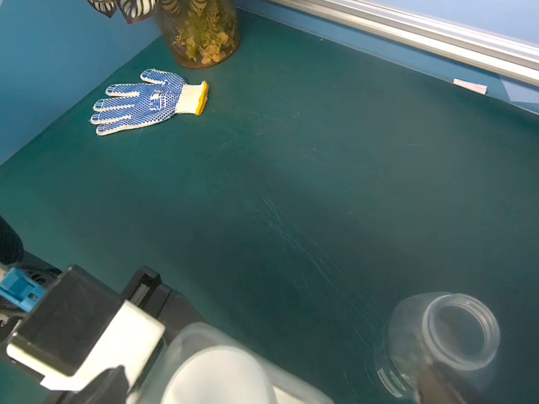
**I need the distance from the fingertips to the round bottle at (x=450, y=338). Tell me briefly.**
The gap is 15.0cm.

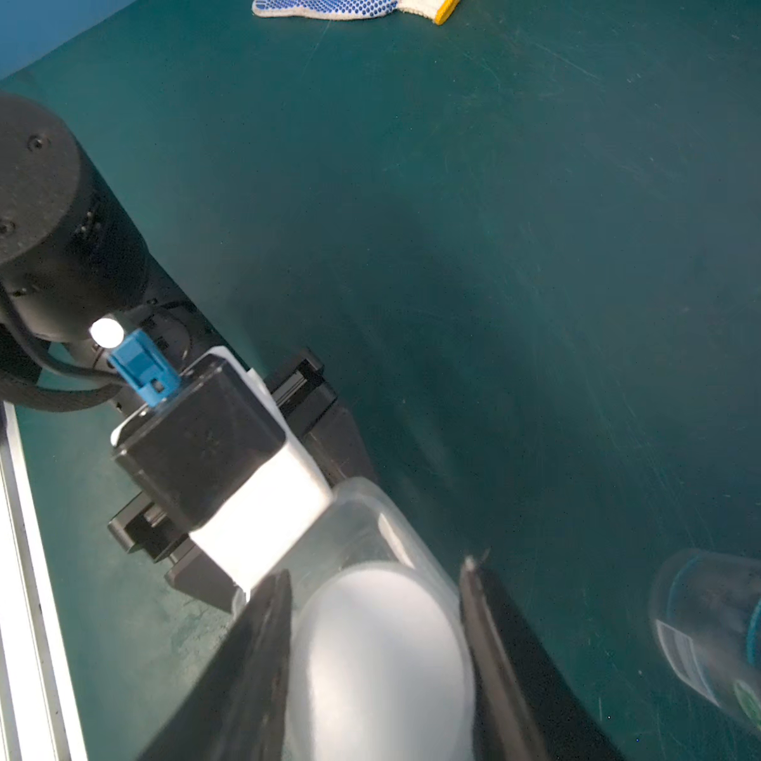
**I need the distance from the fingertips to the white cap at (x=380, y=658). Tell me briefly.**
The gap is 1.9cm.

